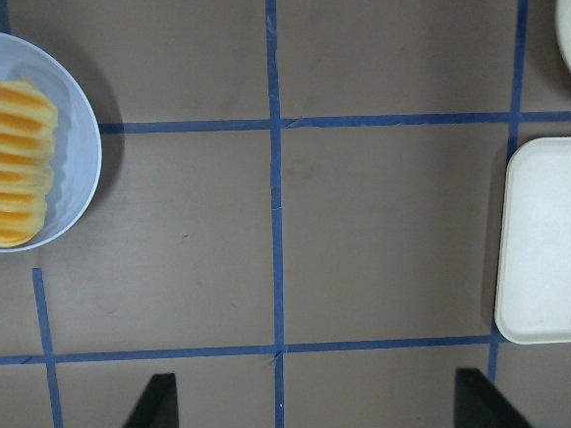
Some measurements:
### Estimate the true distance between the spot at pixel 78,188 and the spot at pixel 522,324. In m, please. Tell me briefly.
roughly 0.487 metres

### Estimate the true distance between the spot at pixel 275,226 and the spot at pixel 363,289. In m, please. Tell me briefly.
roughly 0.116 metres

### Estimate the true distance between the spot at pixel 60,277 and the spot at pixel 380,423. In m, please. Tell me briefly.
roughly 0.386 metres

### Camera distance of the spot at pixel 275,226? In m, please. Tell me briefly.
Around 0.467 metres.

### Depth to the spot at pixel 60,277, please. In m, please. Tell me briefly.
0.467 metres or so.

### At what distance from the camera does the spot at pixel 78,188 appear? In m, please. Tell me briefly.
Roughly 0.440 metres from the viewpoint.

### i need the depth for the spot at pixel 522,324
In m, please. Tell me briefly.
Depth: 0.503 metres.

